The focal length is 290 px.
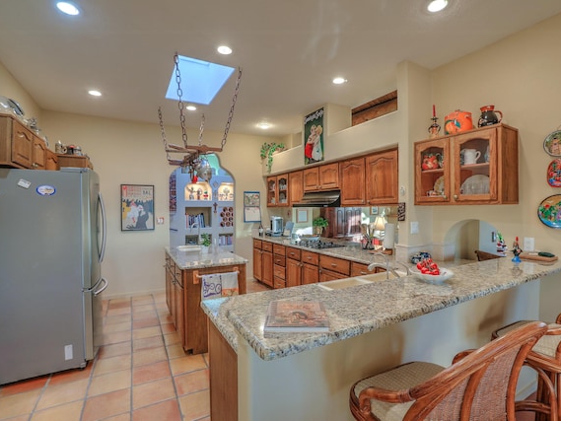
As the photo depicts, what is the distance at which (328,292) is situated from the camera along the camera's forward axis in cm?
135

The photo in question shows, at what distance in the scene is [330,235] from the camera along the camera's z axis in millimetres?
4998

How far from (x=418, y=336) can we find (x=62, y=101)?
4870 millimetres

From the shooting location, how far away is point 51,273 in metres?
2.55

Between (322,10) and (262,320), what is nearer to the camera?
(262,320)

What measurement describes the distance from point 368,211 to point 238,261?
2.22 m

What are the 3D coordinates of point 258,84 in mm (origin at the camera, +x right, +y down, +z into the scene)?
(-249, -1480, 3393)

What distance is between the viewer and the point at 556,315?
84.5 inches

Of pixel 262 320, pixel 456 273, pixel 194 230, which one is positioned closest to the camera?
pixel 262 320

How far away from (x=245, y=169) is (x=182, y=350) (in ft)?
11.5

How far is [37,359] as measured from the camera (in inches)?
99.8

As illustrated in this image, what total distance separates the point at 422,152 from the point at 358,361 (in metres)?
2.17

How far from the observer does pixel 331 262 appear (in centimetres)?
353

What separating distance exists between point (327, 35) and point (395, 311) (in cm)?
228

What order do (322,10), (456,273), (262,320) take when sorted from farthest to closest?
(322,10) > (456,273) > (262,320)

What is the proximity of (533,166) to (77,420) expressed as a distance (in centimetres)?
388

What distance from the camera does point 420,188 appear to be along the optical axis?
110 inches

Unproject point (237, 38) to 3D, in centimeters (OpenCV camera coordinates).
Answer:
(-37, -147, 249)

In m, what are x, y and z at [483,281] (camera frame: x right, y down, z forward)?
(1.11, 0.39, 1.53)

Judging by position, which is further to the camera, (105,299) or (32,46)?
(105,299)

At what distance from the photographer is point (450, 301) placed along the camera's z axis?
1.22 m

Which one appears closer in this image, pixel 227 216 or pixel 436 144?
pixel 436 144

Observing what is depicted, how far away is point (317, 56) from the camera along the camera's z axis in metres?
2.75
